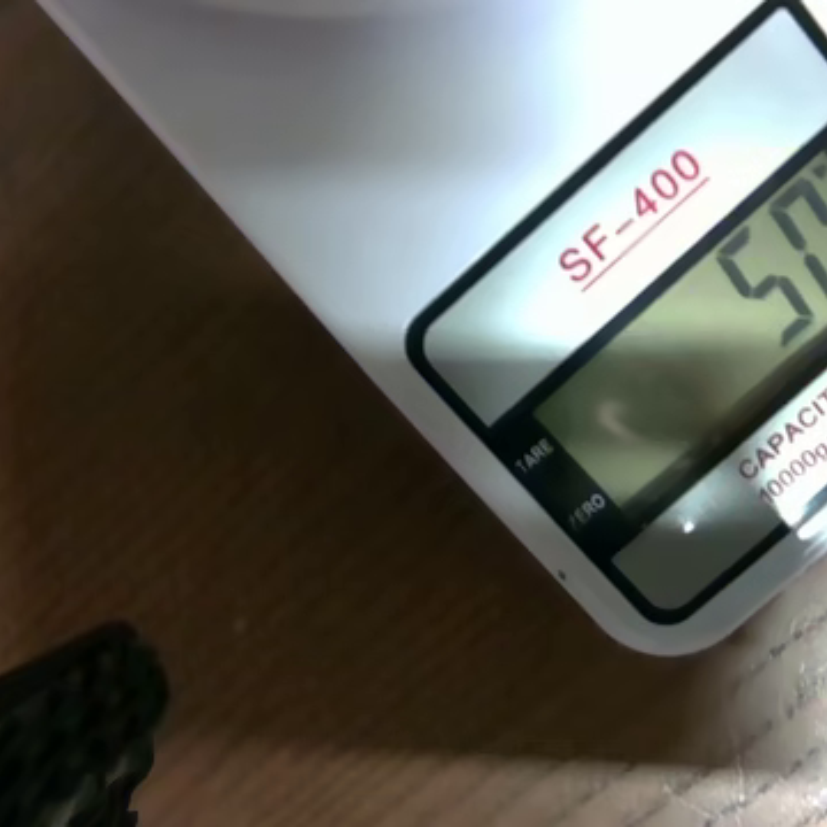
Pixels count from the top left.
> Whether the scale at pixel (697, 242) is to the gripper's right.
yes
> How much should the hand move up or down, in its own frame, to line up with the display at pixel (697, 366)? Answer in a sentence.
For the arm to point straight at the display at pixel (697, 366), its up/down shift in gripper coordinates is 3.4 cm up.
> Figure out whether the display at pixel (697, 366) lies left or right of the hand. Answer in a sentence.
In this image, the display at pixel (697, 366) sits on the gripper's right.
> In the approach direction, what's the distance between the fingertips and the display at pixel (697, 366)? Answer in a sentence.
The fingertips would draw level with the display at pixel (697, 366) after a forward move of 2.3 cm.
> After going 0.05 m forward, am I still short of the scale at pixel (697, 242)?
no
